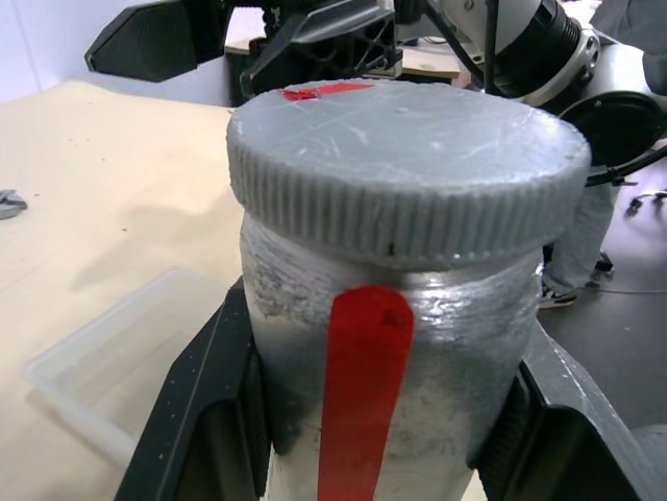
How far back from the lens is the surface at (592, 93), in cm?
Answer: Roughly 25.7 centimeters.
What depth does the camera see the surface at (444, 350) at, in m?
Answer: Roughly 0.055 meters from the viewpoint.
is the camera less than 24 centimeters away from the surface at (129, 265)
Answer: no
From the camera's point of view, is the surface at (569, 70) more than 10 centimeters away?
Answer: yes
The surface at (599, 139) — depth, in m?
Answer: Its depth is about 0.273 meters.
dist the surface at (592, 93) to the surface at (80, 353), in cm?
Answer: Roughly 35.1 centimeters in a straight line.
